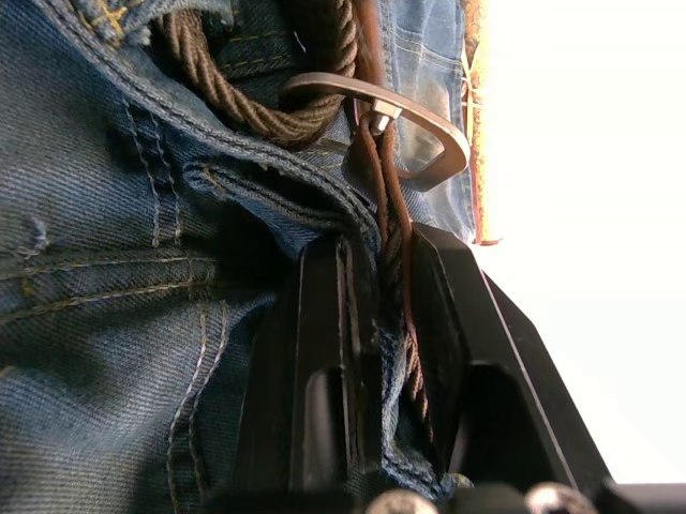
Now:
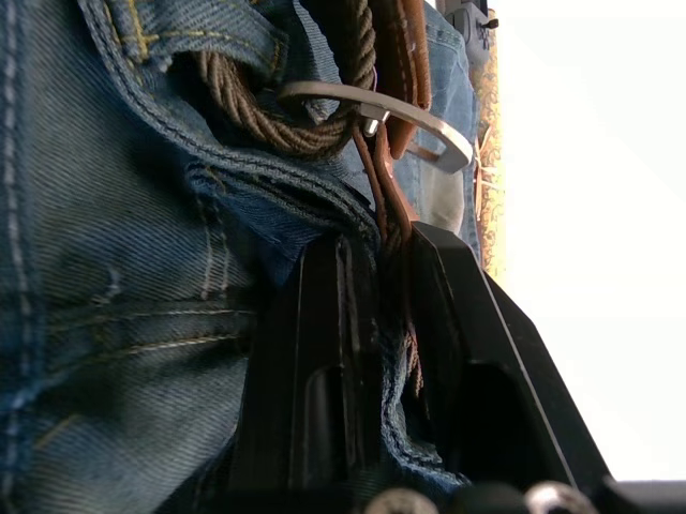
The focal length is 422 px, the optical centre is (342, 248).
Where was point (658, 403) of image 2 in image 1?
[654, 319]
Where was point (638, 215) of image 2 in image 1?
[639, 134]
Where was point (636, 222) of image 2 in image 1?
[637, 141]
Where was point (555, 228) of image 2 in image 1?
[554, 153]
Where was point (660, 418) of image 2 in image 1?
[656, 333]
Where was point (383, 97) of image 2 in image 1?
moved
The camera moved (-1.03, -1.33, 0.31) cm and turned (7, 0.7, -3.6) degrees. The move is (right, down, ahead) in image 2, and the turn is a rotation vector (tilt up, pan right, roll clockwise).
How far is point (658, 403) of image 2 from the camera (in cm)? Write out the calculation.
Same point in image 1: (654, 319)
Lens distortion: too large to triangulate
Depth ~ 54.2 cm
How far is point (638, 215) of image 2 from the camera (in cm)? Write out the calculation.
Same point in image 1: (639, 134)
Lens distortion: small
Corrected for the turn = (639, 134) rotated by (-7, -0.7, 3.6) degrees = (630, 206)
Disparity in y = 206 - 215 = -9 px, too small to triangulate
Depth ~ 60.2 cm
